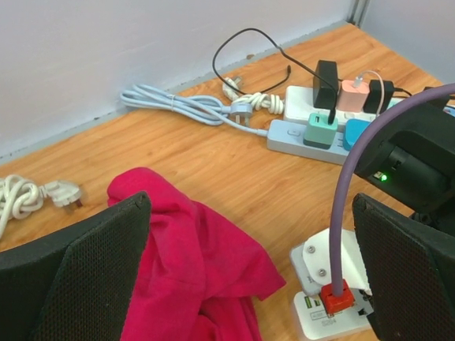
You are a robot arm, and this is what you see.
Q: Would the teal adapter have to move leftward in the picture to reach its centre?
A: yes
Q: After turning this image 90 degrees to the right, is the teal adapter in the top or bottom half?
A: bottom
